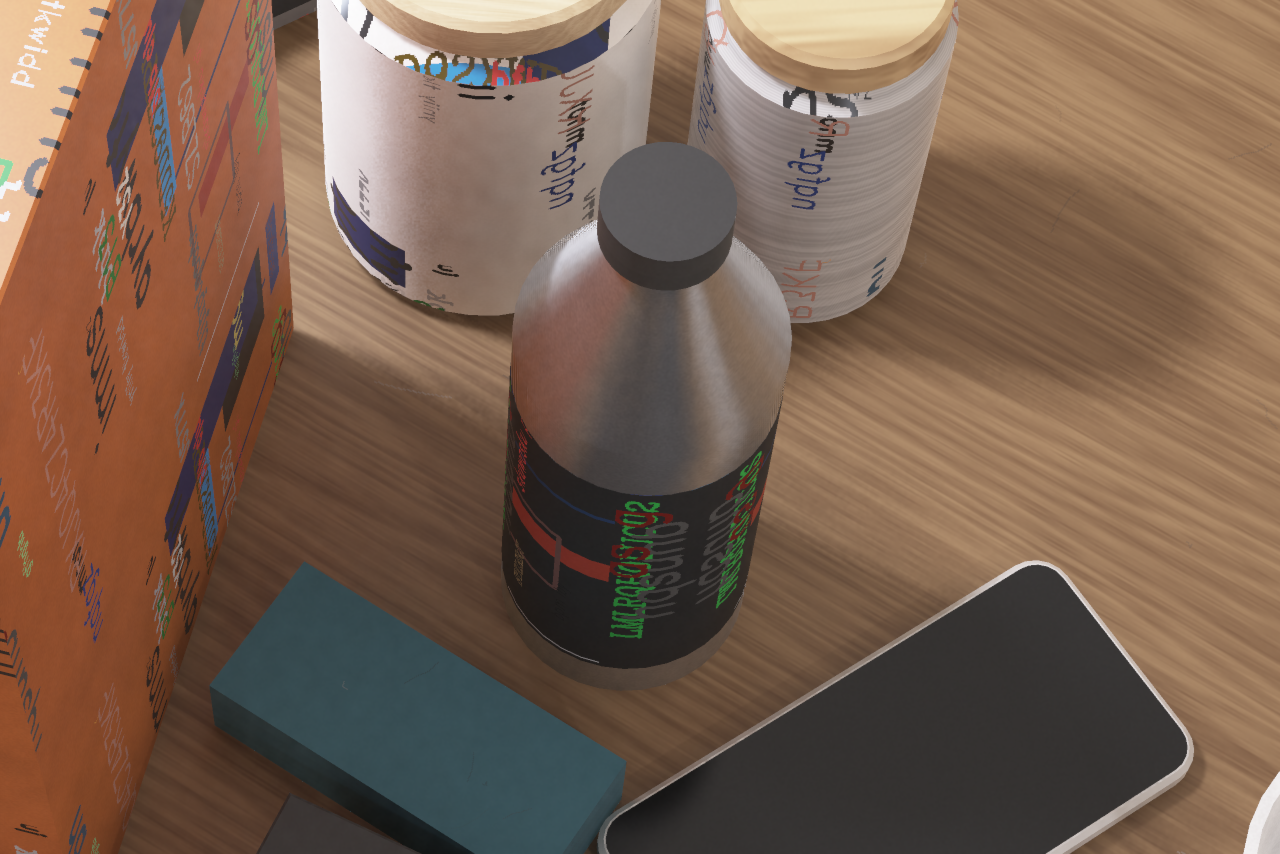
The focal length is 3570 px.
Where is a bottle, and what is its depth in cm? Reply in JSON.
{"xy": [641, 427], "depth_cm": 80.7}
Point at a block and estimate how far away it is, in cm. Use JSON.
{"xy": [409, 730], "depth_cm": 89.9}
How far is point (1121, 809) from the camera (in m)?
0.920
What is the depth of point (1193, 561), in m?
0.962
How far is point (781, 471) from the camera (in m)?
0.967
